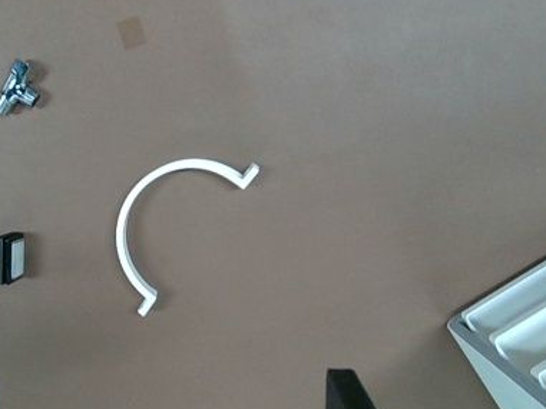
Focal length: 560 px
(1) How long is a straight line from the fingertips to the white curved clip?
a) 42.6 centimetres
b) 91.5 centimetres
Solution: a
